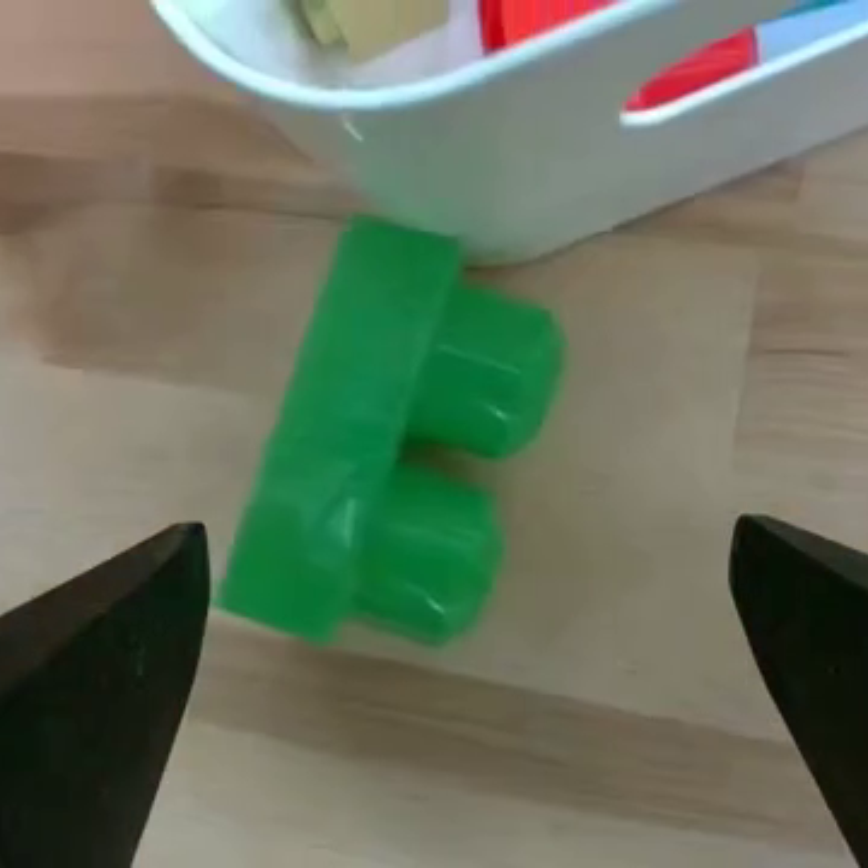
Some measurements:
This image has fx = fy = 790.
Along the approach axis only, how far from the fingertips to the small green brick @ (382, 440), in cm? approx. 1.7 cm
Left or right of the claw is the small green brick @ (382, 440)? left
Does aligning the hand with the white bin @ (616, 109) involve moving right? yes
